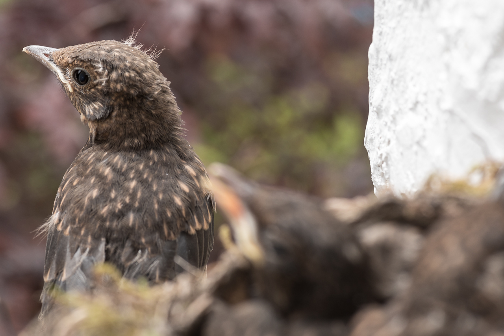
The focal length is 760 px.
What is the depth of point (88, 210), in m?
0.309
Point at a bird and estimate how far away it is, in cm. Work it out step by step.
Pixel: (124, 173)
Edge pixels: (112, 41), (134, 278)
Size in the image = √((134 − 112)² + (278 − 41)²) = 238 px
True size ≈ 9.9 cm
Depth = focal length × true size / size in the image = 760 × 9.9 / 238 = 31.6 cm
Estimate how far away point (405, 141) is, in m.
0.258
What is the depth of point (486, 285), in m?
0.203
